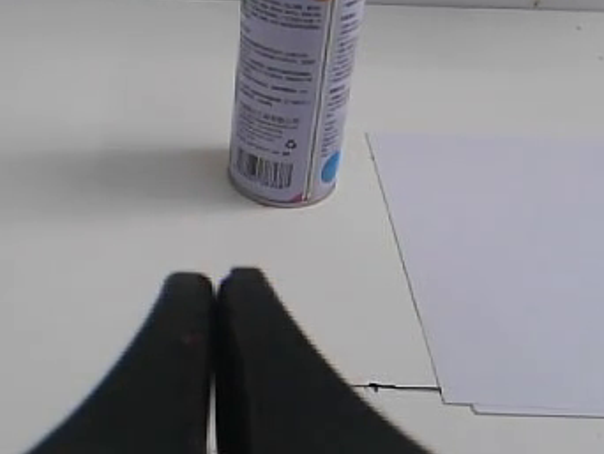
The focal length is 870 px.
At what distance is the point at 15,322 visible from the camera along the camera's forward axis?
0.373m

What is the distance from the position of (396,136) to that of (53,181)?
8.13 inches

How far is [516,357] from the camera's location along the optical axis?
1.293 feet

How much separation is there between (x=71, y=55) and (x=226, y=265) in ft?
0.788

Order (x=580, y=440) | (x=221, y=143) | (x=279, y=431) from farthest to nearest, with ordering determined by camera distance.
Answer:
(x=221, y=143)
(x=580, y=440)
(x=279, y=431)

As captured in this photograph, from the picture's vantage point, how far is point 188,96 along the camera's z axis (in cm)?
54.6

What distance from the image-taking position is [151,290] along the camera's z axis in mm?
398

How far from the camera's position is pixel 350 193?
0.479 m

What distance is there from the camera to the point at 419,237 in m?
0.454

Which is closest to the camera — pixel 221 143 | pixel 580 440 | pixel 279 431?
pixel 279 431

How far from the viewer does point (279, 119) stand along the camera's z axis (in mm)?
430

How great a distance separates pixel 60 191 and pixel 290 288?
137mm

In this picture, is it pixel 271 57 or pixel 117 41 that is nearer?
pixel 271 57

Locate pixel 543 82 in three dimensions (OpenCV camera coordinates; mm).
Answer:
(164, -100, 610)

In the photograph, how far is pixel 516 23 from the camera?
0.688 metres

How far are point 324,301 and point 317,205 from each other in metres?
0.075

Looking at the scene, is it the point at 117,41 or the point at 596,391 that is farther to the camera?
the point at 117,41

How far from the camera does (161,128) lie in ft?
1.678

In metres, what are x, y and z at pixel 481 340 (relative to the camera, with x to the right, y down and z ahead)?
(0.077, 0.048, 0.399)

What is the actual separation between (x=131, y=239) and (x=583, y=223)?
237 millimetres

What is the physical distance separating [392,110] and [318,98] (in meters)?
0.141

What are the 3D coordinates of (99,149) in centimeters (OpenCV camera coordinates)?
(-11.5, -4.4, 48.7)

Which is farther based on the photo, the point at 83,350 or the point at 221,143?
the point at 221,143
